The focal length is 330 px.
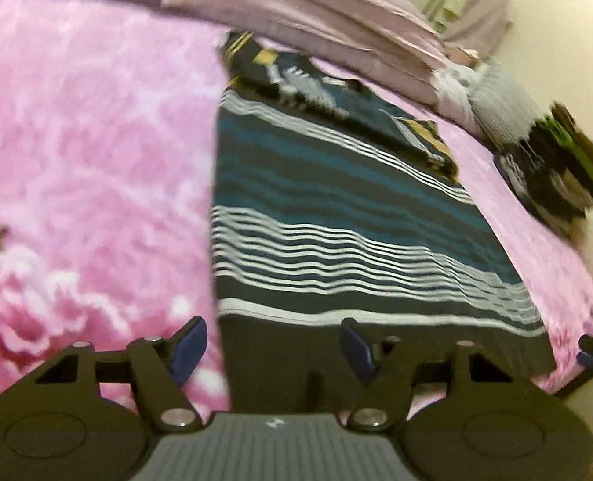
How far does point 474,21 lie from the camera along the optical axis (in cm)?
152.6

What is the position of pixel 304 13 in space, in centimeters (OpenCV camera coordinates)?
(2.8, -52.4, 62.5)

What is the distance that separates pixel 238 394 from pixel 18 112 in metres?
0.302

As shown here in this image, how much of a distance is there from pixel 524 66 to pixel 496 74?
68.7 centimetres

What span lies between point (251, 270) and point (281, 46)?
638mm

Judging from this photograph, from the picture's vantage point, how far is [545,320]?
406 millimetres

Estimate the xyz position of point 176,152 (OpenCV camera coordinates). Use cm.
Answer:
(-10.3, -7.7, 26.3)

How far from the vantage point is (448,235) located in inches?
14.95

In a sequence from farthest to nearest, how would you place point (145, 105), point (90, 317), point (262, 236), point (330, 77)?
point (330, 77) → point (145, 105) → point (262, 236) → point (90, 317)

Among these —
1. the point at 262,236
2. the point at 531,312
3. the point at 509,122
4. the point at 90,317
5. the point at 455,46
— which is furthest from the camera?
the point at 455,46

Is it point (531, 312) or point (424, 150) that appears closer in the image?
point (531, 312)

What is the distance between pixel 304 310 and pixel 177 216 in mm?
107

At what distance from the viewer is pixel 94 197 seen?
0.623 ft

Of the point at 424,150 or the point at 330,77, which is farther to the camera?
the point at 330,77

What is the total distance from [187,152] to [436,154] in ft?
1.516

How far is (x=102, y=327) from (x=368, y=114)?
0.510 m

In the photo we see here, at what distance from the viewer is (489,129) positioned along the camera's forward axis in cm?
97.6

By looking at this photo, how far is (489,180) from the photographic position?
77.0 centimetres

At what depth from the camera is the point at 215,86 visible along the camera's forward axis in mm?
392

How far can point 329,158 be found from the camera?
1.174 ft

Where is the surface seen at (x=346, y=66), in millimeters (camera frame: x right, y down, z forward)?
(134, -447, 754)

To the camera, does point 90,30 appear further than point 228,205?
Yes

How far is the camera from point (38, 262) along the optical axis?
0.141m
